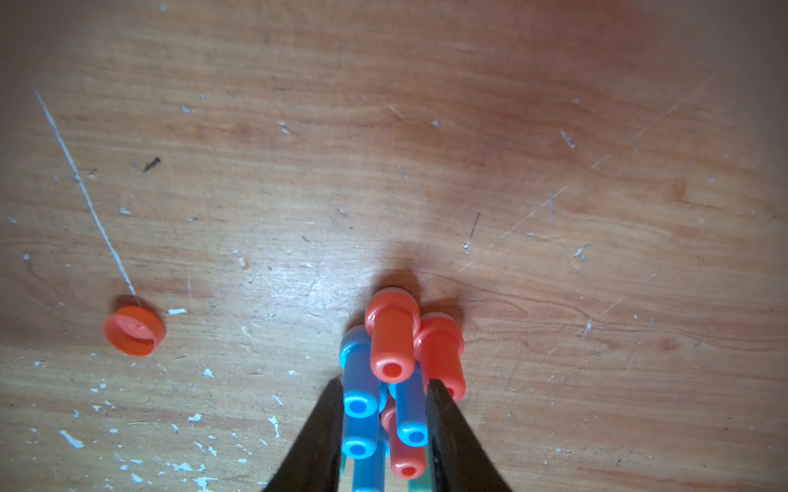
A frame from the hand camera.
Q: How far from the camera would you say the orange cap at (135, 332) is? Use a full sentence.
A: The camera sees the orange cap at (135, 332) at a depth of 14.9 centimetres.
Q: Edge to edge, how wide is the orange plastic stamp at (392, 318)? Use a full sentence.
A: The orange plastic stamp at (392, 318) is roughly 1.9 centimetres across.
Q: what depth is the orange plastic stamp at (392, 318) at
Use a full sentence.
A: The depth of the orange plastic stamp at (392, 318) is 11.8 centimetres.
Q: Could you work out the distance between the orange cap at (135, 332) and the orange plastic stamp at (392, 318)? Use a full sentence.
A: Taking depth into account, the orange cap at (135, 332) and the orange plastic stamp at (392, 318) are 14.2 centimetres apart.
